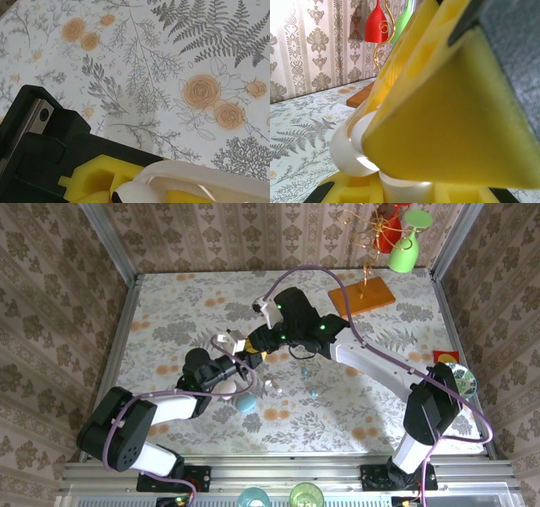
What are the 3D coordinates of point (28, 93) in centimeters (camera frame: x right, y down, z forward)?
(-4.8, -0.4, 13.6)

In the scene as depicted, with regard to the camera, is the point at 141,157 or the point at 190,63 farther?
the point at 190,63

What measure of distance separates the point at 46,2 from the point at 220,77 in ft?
1.036

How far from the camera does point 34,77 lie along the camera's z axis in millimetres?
435

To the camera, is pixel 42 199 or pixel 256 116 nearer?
pixel 42 199

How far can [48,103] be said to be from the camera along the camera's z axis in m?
0.140

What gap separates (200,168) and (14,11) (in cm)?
50.1

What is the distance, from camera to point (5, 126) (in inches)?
5.06

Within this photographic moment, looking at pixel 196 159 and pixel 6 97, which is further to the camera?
pixel 6 97

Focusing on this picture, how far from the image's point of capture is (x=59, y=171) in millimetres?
112

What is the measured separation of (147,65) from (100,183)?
26.9 centimetres

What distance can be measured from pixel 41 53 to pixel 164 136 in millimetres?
234

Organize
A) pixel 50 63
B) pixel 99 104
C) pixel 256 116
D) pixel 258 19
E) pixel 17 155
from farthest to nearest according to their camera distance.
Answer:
pixel 50 63, pixel 99 104, pixel 258 19, pixel 256 116, pixel 17 155

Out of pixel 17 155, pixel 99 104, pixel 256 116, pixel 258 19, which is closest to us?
pixel 17 155

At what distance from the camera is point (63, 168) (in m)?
0.112

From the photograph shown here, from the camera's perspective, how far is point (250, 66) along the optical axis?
0.322m

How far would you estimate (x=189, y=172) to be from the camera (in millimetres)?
92

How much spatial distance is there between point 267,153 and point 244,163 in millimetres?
24

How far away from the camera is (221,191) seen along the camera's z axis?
8.8 centimetres

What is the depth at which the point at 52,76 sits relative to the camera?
1.388ft

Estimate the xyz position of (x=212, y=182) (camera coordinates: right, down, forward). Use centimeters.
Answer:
(2.3, 2.4, 8.9)

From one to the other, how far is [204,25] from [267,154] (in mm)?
166

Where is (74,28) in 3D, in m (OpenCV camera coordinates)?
(-0.090, -0.108, 0.441)
